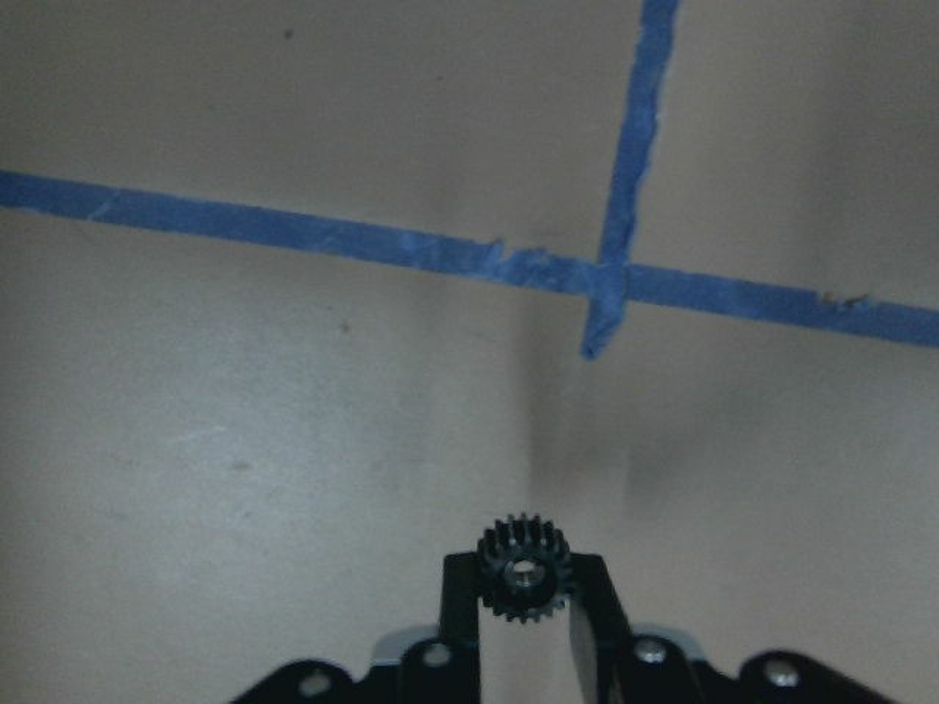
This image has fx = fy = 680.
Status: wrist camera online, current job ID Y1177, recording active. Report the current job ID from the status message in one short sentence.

The current job ID is Y1177.

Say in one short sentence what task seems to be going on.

The gripper seems to be carrying a small gear over a taped surface, perhaps to place or assemble it.

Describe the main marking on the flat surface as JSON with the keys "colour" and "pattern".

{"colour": "blue", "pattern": "two crossing strips of tape"}

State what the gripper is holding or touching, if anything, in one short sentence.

The gripper is holding a small dark gear with a hole in its centre.

